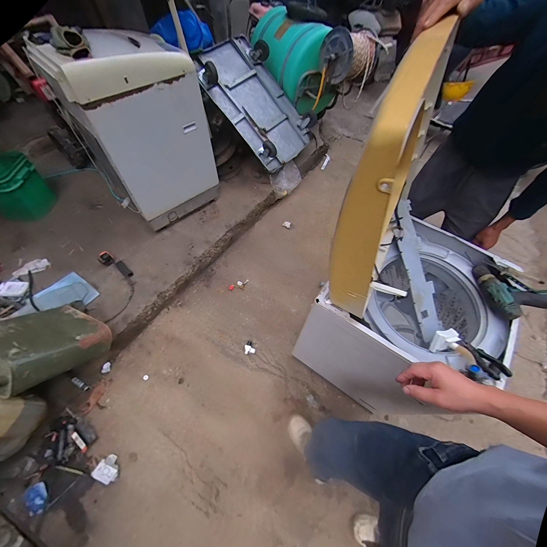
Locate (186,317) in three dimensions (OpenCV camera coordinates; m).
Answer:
(-0.517, 0.263, 1.464)

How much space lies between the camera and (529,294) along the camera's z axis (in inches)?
27.93

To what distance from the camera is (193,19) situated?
149.1cm

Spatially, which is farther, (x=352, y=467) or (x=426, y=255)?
(x=426, y=255)

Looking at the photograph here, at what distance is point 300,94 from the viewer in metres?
2.001

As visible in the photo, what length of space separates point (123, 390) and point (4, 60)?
205.4 centimetres

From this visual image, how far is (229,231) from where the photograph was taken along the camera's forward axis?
1.738 metres

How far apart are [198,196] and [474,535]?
1829 millimetres

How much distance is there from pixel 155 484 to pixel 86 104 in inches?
66.35

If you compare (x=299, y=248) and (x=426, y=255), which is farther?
(x=299, y=248)

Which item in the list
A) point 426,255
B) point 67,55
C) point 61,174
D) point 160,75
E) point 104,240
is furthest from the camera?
point 61,174

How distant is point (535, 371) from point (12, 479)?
8.546ft

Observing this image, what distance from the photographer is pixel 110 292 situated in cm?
142.1

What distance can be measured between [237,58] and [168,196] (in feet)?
4.219

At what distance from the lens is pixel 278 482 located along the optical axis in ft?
3.723

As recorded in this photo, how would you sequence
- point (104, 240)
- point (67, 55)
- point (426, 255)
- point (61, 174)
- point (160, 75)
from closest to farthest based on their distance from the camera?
point (426, 255) → point (67, 55) → point (160, 75) → point (104, 240) → point (61, 174)

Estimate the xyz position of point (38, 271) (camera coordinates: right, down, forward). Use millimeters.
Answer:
(-1442, -15, 1505)

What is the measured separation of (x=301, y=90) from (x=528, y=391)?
2515 mm

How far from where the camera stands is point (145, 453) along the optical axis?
44.96 inches

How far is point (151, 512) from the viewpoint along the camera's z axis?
106.8cm

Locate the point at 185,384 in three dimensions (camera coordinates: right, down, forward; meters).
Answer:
(-0.466, 0.583, 1.291)

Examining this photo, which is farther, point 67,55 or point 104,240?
point 104,240

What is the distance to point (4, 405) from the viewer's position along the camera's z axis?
0.878 m
